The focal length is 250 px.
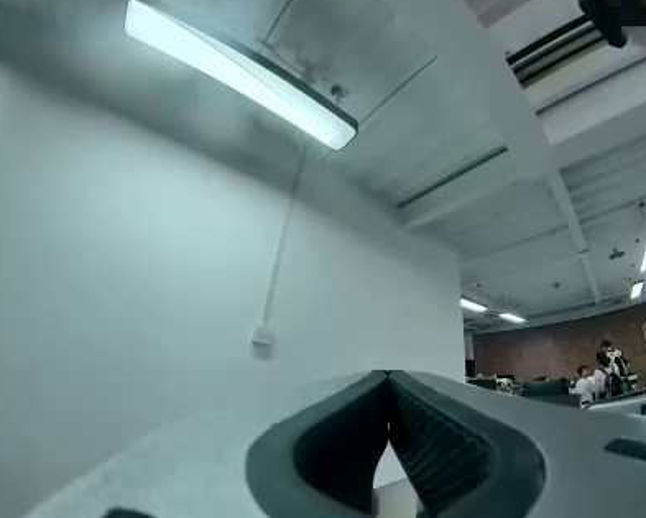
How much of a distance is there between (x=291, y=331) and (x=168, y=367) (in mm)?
630

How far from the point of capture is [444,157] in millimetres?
1536

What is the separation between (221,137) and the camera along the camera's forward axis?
1.441 m

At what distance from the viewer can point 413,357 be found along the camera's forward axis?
177.9 cm

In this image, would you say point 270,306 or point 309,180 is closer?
point 270,306

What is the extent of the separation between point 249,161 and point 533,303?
5.584 m

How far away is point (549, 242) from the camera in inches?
84.79

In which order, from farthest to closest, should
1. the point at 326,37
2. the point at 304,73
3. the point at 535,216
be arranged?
the point at 535,216, the point at 304,73, the point at 326,37

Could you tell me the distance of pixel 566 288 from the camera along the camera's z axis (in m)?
3.182

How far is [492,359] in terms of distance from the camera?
13.483 ft

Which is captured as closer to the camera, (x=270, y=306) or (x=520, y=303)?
(x=270, y=306)

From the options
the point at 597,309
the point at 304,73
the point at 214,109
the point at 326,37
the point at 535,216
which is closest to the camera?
the point at 326,37

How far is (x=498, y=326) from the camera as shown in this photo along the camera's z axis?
4.077 m

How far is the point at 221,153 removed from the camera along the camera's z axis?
1418 millimetres

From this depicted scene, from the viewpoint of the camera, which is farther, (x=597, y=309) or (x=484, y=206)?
(x=597, y=309)

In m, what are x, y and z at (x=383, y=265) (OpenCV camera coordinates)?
(0.471, 0.054, 1.887)

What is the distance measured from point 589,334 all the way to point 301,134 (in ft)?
19.529

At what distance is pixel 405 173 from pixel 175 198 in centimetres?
155.0

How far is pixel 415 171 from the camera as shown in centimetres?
174.3

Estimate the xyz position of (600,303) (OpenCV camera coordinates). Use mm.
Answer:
(5415, 992, 2959)

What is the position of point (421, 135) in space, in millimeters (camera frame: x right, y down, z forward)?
(623, -826, 1429)

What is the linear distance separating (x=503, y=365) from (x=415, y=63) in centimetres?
539.1

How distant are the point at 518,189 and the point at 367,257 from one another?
4.744 ft
